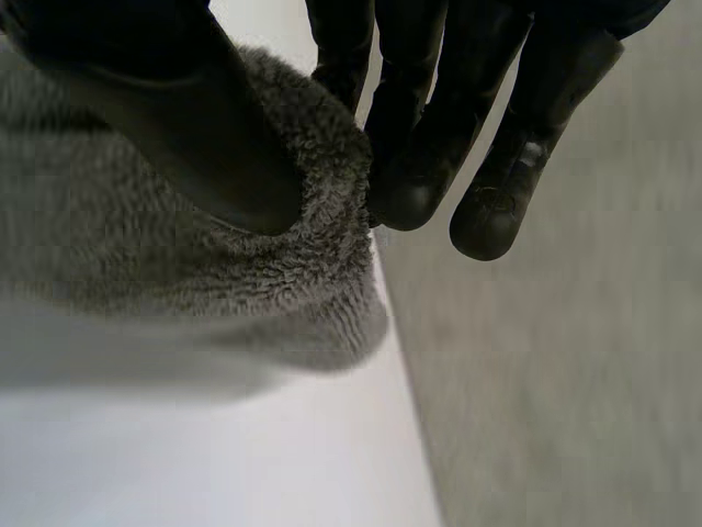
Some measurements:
what is distance of pixel x=570, y=277 to the camera
In cm, please.
Answer:
56.9
Is pixel x=683, y=417 nearer the camera than pixel x=237, y=488 is? Return a boolean.
Answer:
False
For the log: distance between pixel x=452, y=257 and pixel x=570, y=277? In cm, please.
Answer:
16.0
Let me know the depth of pixel x=452, y=257. In cm, please.
Answer:
64.2
Guess how far pixel x=219, y=413 is from the lens. In cm, please.
Answer:
29.4
Which sits closer to the camera, pixel x=364, y=457 or pixel x=181, y=504, in this frame?
Answer:
pixel x=181, y=504
How much distance lies between pixel x=237, y=488 and pixel x=683, y=417, point to point? In cm, please.
Answer:
51.8
